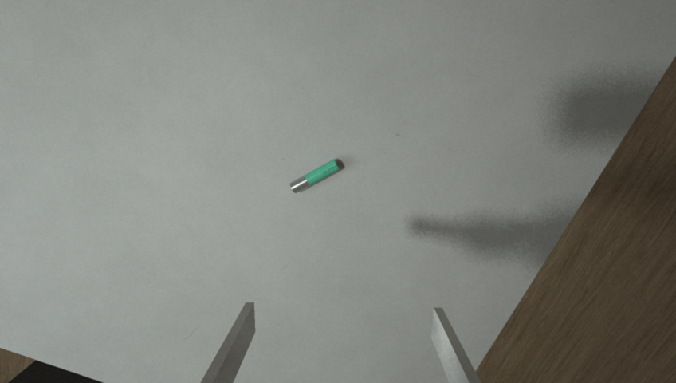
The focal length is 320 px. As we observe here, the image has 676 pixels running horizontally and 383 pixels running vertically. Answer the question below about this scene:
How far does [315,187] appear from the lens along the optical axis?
0.285 metres

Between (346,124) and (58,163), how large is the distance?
253 millimetres

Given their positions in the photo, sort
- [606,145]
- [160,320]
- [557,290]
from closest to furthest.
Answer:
[606,145] < [160,320] < [557,290]

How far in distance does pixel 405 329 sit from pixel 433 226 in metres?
0.109

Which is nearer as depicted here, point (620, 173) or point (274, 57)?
point (274, 57)

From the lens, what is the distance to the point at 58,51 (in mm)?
260

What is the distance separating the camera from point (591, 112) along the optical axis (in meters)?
0.267

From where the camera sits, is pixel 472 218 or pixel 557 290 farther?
pixel 557 290

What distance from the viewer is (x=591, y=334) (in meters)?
1.200

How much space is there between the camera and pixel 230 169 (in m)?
0.282

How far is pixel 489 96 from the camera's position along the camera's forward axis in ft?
0.870

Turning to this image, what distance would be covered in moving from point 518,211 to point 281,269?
22.2cm

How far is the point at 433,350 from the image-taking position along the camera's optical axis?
1.065ft

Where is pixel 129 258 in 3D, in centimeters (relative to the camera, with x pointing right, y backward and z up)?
(-19.6, -30.4, -6.3)

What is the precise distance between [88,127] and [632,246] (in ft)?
4.944

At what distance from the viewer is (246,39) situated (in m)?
0.257

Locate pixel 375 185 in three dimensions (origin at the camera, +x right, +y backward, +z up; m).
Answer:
(0.033, -0.284, 0.005)

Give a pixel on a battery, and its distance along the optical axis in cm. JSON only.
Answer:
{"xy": [314, 176], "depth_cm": 27.2}
